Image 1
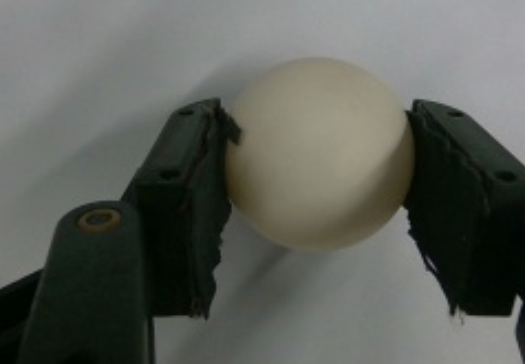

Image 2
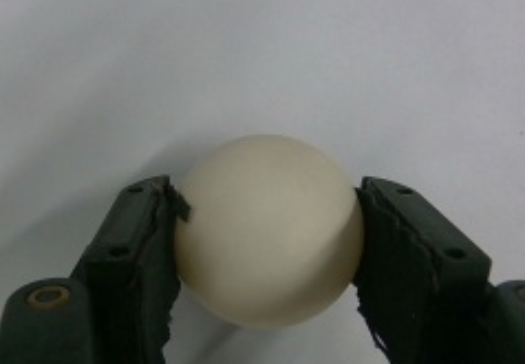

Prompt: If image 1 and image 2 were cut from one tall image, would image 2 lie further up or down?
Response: up

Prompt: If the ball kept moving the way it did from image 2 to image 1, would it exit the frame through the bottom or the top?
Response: the top

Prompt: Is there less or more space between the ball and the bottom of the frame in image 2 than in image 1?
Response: less

